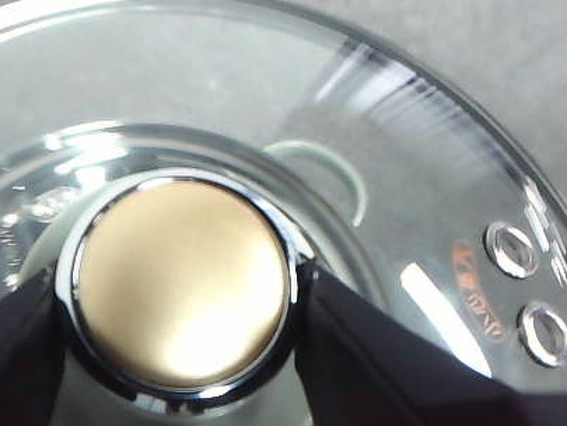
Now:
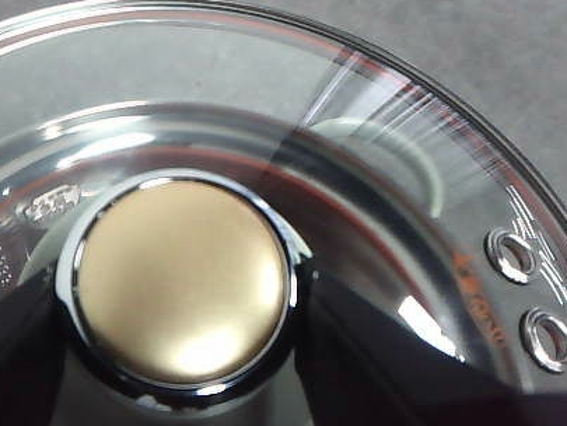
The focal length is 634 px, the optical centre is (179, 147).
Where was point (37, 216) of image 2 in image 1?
[41, 212]
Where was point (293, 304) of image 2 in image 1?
moved
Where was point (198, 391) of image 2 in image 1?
moved
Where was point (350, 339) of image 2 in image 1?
on the gripper
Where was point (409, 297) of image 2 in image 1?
hidden
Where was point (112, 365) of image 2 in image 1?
moved
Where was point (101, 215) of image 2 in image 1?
moved
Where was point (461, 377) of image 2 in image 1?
on the gripper
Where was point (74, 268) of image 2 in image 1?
moved
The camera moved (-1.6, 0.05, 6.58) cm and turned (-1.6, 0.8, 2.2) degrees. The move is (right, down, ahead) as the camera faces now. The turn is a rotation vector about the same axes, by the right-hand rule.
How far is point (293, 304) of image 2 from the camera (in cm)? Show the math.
Match in image 1: it moved, so can't triangulate
Depth by eye ≈ 11.4 cm
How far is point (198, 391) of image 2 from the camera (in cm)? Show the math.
Match in image 1: it moved, so can't triangulate
Depth by eye ≈ 9.9 cm
